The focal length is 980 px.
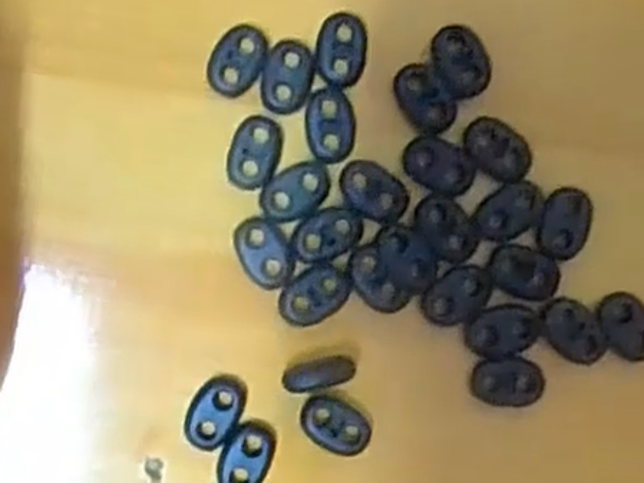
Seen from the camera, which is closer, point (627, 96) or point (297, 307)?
point (297, 307)

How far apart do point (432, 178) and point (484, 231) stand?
0.073 feet

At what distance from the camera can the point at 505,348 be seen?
29.8 centimetres

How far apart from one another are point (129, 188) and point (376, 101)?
8.1cm

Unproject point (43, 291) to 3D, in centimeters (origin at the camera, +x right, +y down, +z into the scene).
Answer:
(-8.4, 1.5, 29.2)

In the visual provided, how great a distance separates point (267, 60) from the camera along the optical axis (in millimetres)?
292

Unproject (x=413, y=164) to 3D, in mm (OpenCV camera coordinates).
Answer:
(27, -23, 297)

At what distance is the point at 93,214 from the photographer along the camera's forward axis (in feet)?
0.98

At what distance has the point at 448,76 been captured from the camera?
0.30 m

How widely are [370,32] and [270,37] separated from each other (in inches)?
1.21

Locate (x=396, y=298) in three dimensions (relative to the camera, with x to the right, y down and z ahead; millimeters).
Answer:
(22, 17, 295)

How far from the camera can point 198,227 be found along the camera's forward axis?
0.31 metres

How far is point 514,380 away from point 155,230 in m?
0.12

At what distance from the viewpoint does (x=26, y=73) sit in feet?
0.94

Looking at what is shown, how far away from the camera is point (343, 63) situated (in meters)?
0.29

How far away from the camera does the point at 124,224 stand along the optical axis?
0.30 m

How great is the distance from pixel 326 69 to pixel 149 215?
0.233ft

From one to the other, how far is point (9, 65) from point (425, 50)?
0.407 ft

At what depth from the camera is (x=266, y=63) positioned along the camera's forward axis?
0.29m
